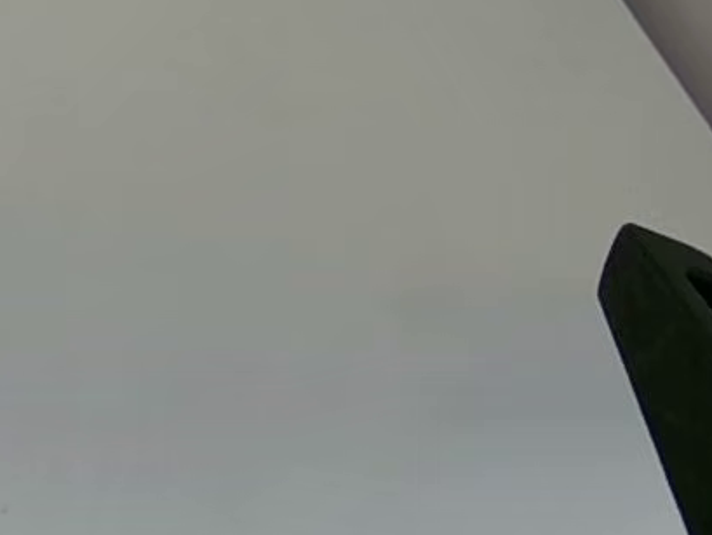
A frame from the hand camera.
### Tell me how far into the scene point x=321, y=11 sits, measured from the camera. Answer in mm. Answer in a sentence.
Point x=321, y=11 is at a depth of 801 mm.

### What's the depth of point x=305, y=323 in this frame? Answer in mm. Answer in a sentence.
Point x=305, y=323 has a depth from the camera of 533 mm.

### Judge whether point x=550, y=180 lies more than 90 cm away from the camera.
No

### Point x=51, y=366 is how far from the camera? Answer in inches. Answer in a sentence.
In this image, the depth of point x=51, y=366 is roughly 17.9 in.

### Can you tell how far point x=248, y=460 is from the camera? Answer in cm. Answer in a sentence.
The estimated depth of point x=248, y=460 from the camera is 45.4 cm.

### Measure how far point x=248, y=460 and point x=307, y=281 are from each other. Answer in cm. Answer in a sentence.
The direct distance between point x=248, y=460 and point x=307, y=281 works out to 12.5 cm.

